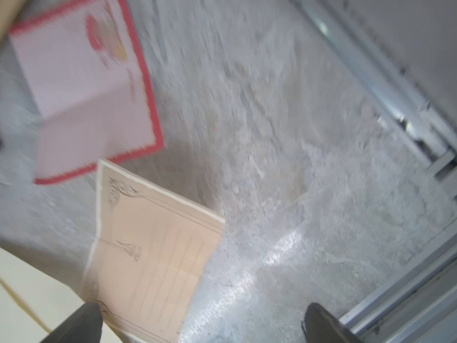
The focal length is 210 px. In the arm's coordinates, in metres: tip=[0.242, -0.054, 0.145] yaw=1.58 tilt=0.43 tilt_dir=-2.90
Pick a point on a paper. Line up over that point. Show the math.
Paper: at (159, 234)
Where the gripper would land: (214, 235)
Gap right in the picture ≈ -0.060 m
Gap up in the picture ≈ -0.001 m
Picture right, in the arm's axes = (cos(yaw), sin(yaw)) = (cos(1.58), sin(1.58)) = (-0.009, 1.000)
Picture up, in the arm's axes = (-sin(yaw), cos(yaw)) = (-1.000, -0.009)
Move = gap right * picture right + gap up * picture up = -0.060 * (-0.009, 1.000) + (-0.001) * (-1.000, -0.009) = (0.002, -0.060) m
Goal = tip + move = (0.242, -0.054) + (0.002, -0.060) = (0.244, -0.114) m
Distance to move = sqrt(0.002^2 + (-0.060)^2) = 0.060 m
Lined up before the move (within 0.02 m)? 0.060 >= 0.02, so no
